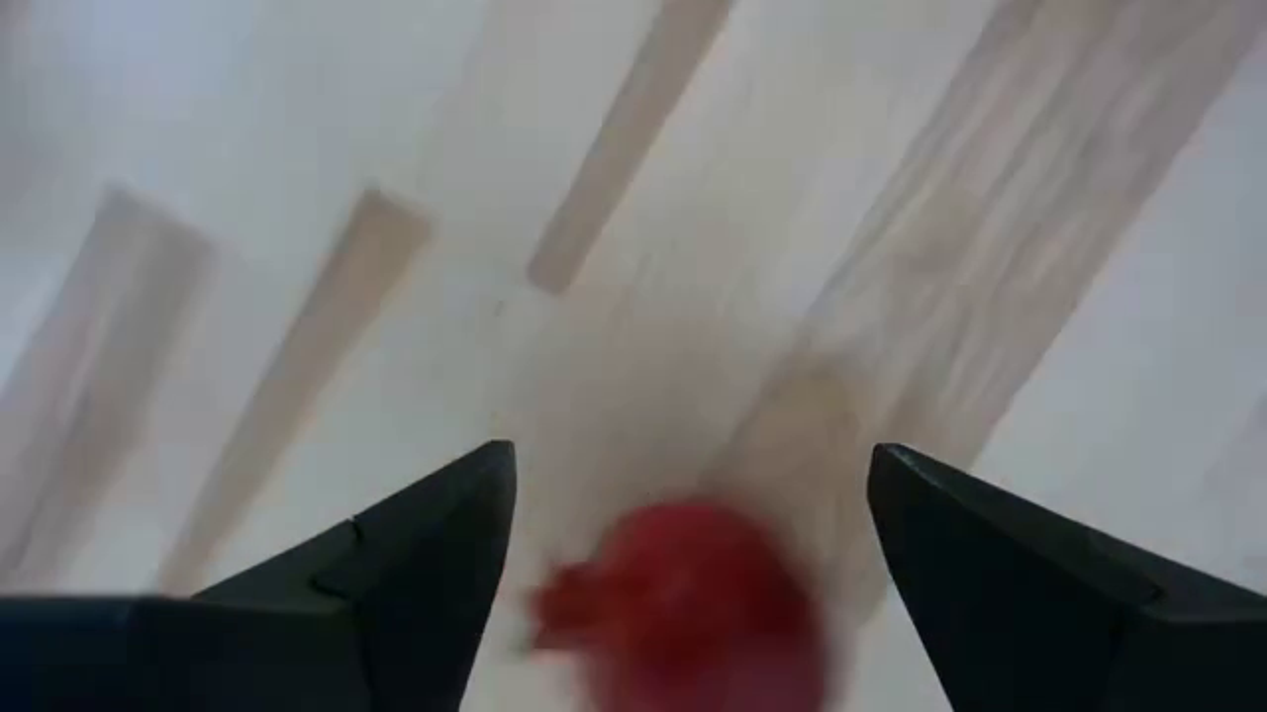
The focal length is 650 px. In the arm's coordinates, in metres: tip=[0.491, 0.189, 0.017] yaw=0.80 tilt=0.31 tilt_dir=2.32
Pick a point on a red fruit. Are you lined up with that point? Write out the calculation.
Red fruit: at (682, 582)
Going straight down, the gripper lands at: (688, 449)
Error right in the image ≈ -0.001 m
Error up in the image ≈ -0.023 m
Image right, in the arm's axes = (cos(yaw), sin(yaw)) = (cos(0.80), sin(0.80)) = (0.697, 0.717)
Image up, in the arm's axes = (-sin(yaw), cos(yaw)) = (-0.717, 0.697)
Move = error right * image right + error up * image up = -0.001 * (0.697, 0.717) + (-0.023) * (-0.717, 0.697) = (0.016, -0.017) m
Goal = tip + move = (0.491, 0.189) + (0.016, -0.017) = (0.507, 0.172) m
Length of the move = sqrt(0.016^2 + (-0.017)^2) = 0.023 m
Lined up (within 0.02 m)? 0.023 >= 0.02, so no
